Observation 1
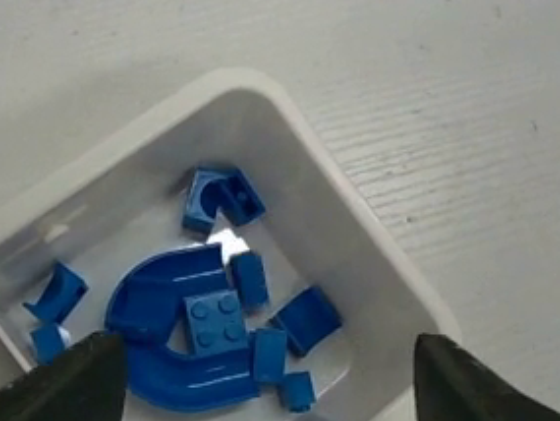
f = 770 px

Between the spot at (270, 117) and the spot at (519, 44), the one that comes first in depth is the spot at (270, 117).
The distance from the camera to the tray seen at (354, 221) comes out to 0.19 m.
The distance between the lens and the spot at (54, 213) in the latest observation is 0.19 m.
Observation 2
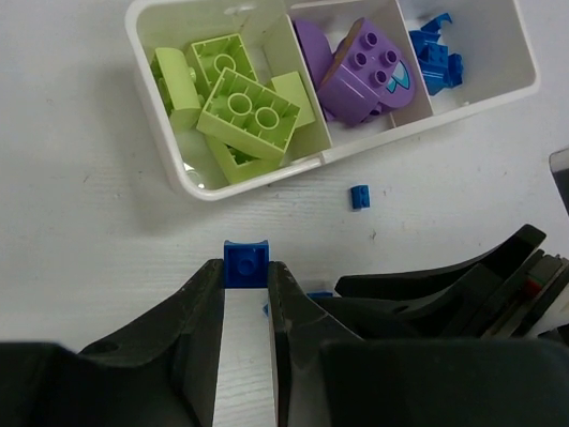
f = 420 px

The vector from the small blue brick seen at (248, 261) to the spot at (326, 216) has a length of 0.15 m.
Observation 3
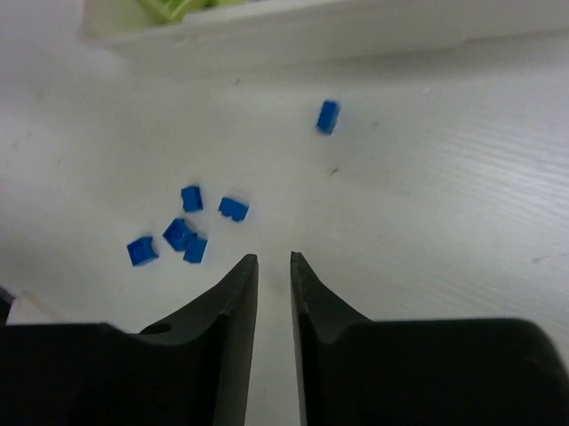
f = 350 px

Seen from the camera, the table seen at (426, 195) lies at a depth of 0.18 m.
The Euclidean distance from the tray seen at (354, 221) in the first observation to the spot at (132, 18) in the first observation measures 0.12 m.
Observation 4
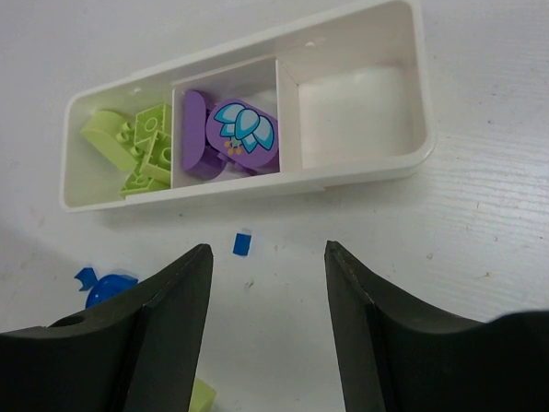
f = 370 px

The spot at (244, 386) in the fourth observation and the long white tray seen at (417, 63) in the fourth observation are 0.24 m apart.
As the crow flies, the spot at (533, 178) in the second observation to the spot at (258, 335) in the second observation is 0.30 m.
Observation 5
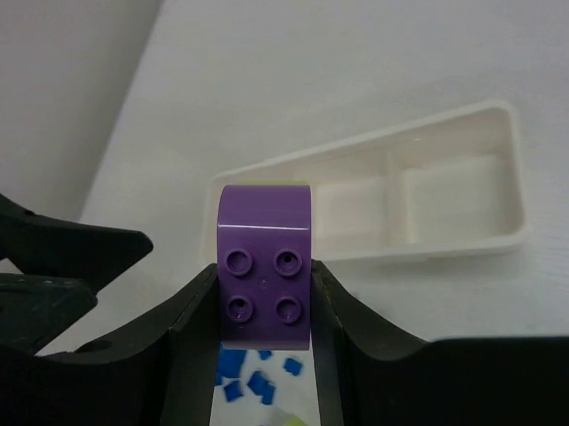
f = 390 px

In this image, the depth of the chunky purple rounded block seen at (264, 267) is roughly 0.13 m.
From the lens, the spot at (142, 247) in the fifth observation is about 0.22 m away.
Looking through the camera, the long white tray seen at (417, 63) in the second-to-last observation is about 0.18 m away.
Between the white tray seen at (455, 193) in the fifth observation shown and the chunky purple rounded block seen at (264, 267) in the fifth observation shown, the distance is 0.23 m.
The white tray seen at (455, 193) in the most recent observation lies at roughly 0.31 m from the camera.
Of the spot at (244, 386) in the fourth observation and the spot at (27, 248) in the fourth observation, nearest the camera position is the spot at (244, 386) in the fourth observation.
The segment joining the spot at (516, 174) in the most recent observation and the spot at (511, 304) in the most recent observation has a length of 0.09 m.
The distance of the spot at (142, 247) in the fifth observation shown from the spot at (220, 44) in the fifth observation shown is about 0.43 m.
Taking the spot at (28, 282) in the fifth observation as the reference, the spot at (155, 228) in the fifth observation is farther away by 0.38 m.
